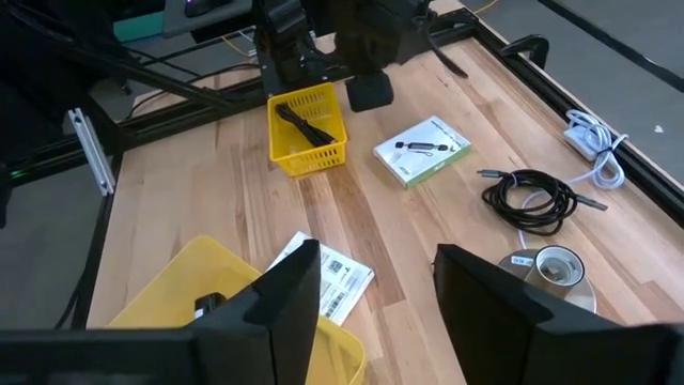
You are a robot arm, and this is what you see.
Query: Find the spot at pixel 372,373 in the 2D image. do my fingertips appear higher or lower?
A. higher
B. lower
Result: A
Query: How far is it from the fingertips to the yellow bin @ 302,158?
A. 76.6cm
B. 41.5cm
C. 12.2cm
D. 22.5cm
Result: B
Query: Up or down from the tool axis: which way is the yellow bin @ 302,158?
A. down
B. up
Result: A
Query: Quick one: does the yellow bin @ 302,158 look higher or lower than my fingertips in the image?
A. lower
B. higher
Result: B
